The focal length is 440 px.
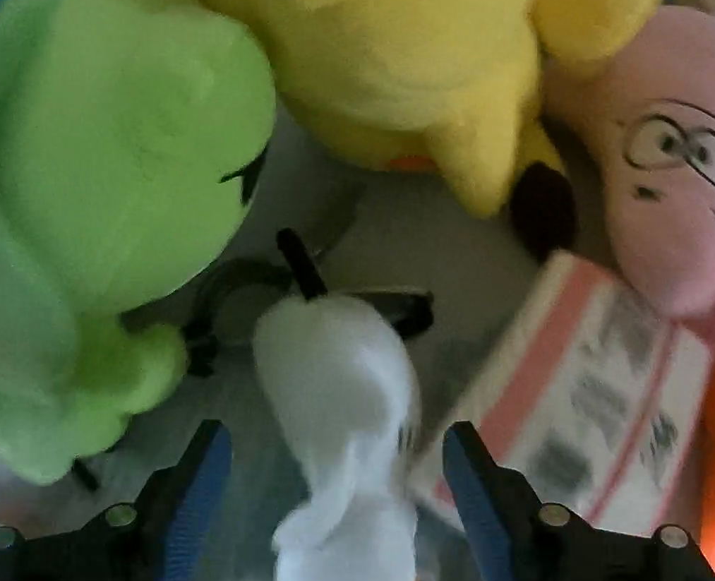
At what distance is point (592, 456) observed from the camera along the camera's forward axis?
115mm

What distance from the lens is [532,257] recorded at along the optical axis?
7.18 inches

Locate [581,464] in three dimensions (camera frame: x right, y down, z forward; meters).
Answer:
(0.070, 0.053, 0.114)

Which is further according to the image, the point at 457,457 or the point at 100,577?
the point at 457,457

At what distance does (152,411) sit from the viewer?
0.156 metres

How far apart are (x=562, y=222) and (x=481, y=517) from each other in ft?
0.425

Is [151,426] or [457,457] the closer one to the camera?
[457,457]

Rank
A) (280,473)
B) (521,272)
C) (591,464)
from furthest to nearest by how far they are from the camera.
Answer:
(521,272)
(280,473)
(591,464)

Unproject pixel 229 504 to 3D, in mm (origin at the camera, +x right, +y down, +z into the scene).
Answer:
(-46, 78, 140)

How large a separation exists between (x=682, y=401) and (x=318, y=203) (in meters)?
0.177

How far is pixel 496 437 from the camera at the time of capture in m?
0.121

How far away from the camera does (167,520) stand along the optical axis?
2.71 inches

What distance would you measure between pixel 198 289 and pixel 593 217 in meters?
0.181

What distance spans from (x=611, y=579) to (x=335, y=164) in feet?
0.671

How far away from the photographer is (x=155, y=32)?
6.7 cm

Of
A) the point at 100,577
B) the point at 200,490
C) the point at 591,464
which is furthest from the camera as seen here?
the point at 591,464

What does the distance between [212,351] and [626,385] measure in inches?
5.99

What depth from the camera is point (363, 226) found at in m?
0.197

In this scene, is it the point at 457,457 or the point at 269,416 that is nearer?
the point at 457,457

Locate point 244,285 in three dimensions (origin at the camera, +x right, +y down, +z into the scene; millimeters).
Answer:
(-46, -2, 175)

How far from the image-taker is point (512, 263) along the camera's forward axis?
18.3cm

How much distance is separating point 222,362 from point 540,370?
0.389 feet

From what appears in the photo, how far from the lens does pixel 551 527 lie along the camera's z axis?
0.068 meters
